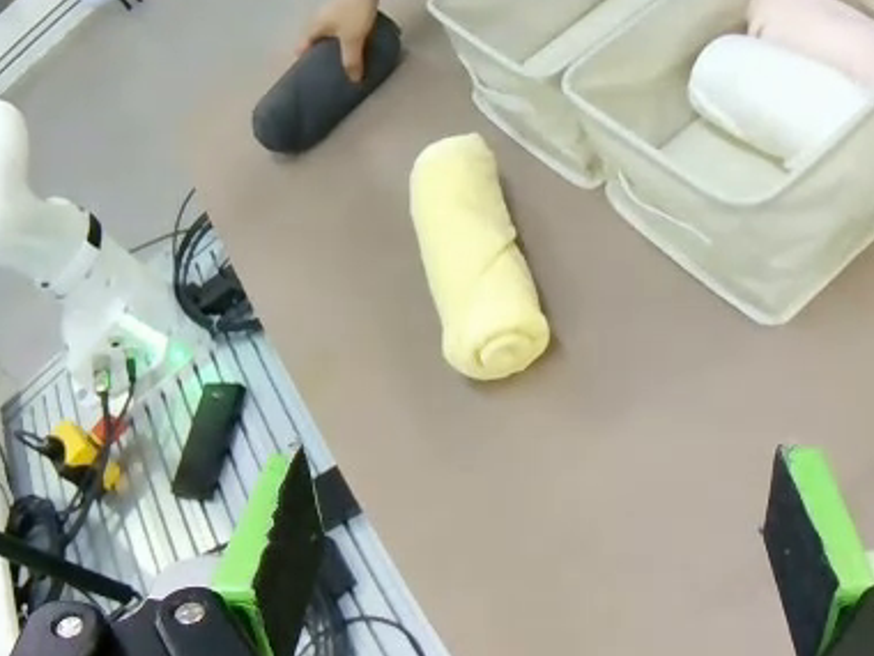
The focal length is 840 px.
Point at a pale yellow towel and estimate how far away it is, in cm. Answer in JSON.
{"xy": [495, 332], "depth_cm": 62.6}
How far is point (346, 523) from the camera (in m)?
0.809
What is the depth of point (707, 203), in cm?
54.8
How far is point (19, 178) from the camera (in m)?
0.831
